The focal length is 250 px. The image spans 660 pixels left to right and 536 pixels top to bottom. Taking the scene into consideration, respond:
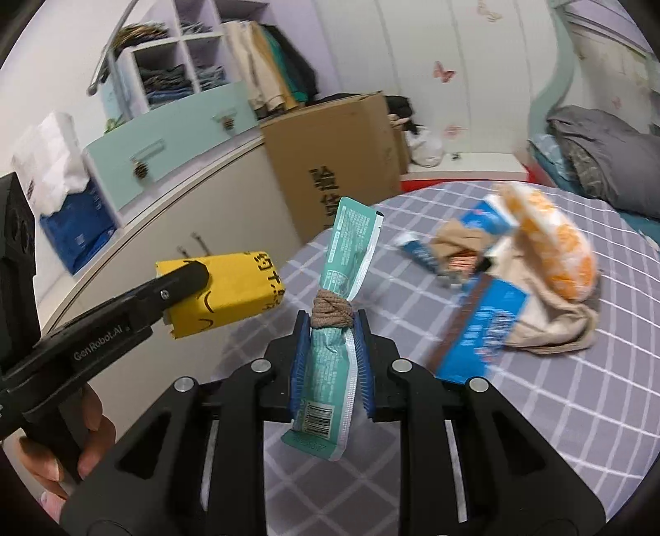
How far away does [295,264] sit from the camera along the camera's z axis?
30.6 cm

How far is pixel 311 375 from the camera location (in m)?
0.105

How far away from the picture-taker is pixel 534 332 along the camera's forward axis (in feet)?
0.466

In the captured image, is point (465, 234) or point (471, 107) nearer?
point (465, 234)

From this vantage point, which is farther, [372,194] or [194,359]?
[372,194]

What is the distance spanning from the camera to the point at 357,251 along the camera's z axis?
14.6 centimetres

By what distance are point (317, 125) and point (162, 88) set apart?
0.597 metres

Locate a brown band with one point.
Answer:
[331, 316]

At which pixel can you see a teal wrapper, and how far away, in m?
(335, 371), 0.106 m

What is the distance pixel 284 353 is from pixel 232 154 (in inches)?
37.30

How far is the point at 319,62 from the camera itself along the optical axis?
1.161m

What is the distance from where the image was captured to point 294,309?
0.814 feet

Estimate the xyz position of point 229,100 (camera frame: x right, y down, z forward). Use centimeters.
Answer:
(-42.1, -64.0, 85.7)

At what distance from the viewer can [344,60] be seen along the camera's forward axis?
1.158 meters

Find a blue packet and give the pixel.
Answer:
(482, 330)

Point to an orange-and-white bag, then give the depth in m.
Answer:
(550, 248), 0.147 m

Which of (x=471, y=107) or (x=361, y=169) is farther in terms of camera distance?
(x=471, y=107)

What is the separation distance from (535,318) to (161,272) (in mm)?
270

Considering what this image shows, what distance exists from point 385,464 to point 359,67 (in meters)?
1.603

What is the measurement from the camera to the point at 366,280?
10.00 inches

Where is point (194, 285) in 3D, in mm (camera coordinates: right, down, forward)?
(-83, 19, 139)
